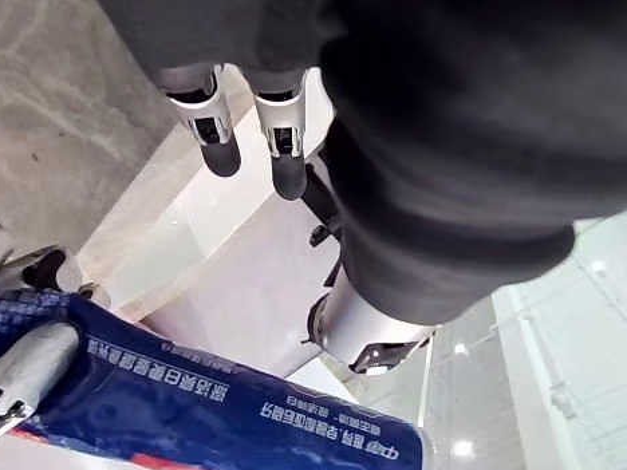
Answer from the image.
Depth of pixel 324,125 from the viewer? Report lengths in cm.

Around 61.8 cm.

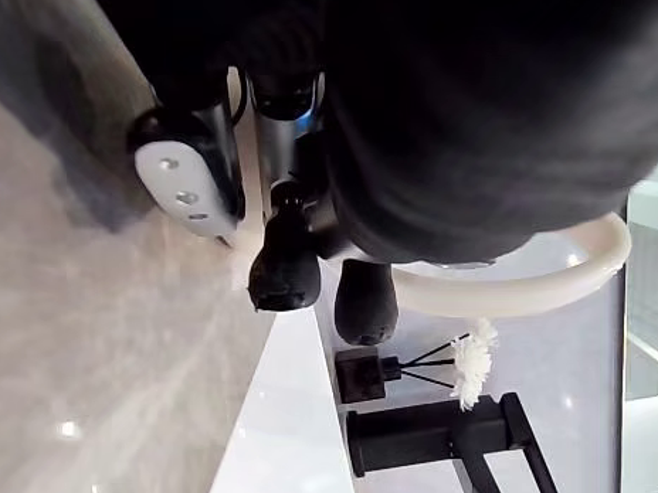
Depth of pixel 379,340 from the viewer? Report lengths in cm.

Around 11.7 cm.

